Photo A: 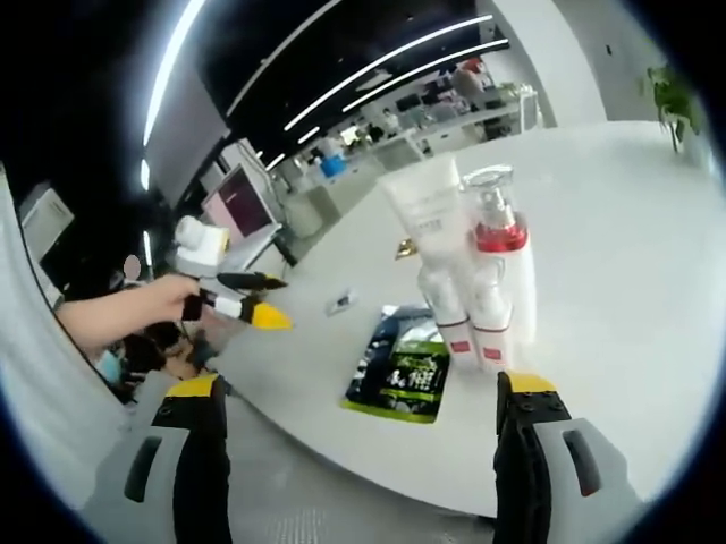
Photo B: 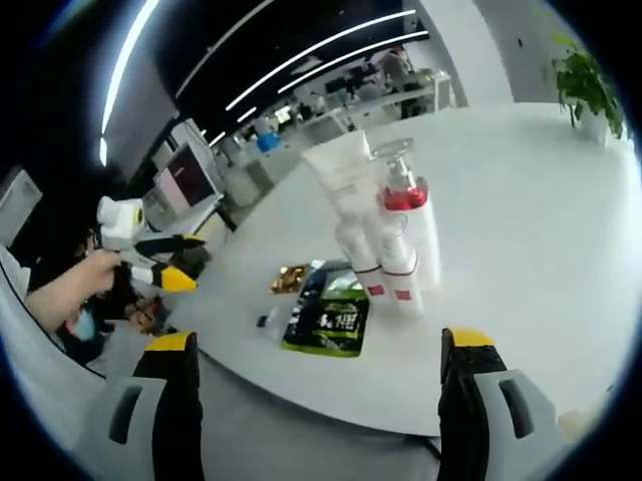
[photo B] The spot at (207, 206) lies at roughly 25.6 in from the camera.
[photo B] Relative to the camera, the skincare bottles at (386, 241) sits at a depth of 6.1 in.
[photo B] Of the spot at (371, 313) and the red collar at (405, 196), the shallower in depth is the red collar at (405, 196).
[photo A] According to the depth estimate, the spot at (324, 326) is 15.8 in from the camera.
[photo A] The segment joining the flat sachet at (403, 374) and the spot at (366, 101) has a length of 191.1 in.
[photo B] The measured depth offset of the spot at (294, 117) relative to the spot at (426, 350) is 152.6 in.
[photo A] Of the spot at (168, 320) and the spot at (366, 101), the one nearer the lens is the spot at (168, 320).
